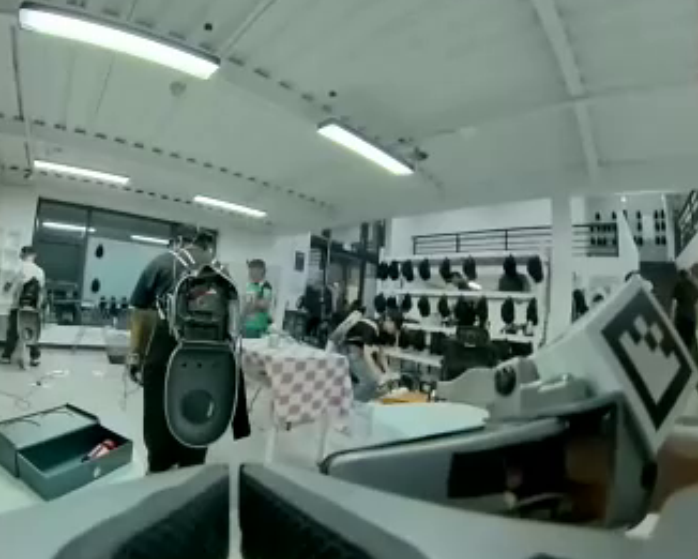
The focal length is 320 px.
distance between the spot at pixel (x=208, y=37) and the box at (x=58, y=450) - 2.51 meters
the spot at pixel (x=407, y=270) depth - 4.15 meters
